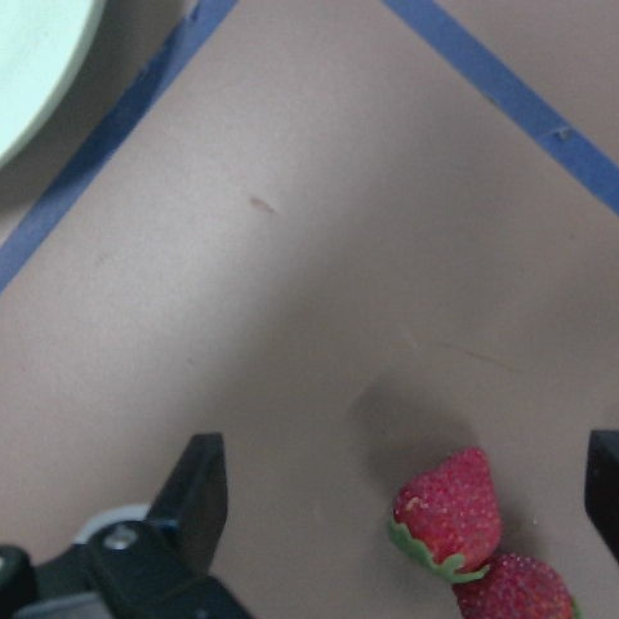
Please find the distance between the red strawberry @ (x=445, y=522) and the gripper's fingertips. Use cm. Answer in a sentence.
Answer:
Distance from the claw tips to the red strawberry @ (x=445, y=522) is estimated at 2.2 centimeters.
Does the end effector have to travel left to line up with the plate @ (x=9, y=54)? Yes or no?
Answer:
Yes
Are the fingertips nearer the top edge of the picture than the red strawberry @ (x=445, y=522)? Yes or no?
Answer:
Yes.
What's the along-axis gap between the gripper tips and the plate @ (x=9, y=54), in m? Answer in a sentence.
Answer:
Along the gripper's pointing direction, the plate @ (x=9, y=54) lies ahead of the fingertips by 0.038 meters.
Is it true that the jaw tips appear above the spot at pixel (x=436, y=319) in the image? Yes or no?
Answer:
No.
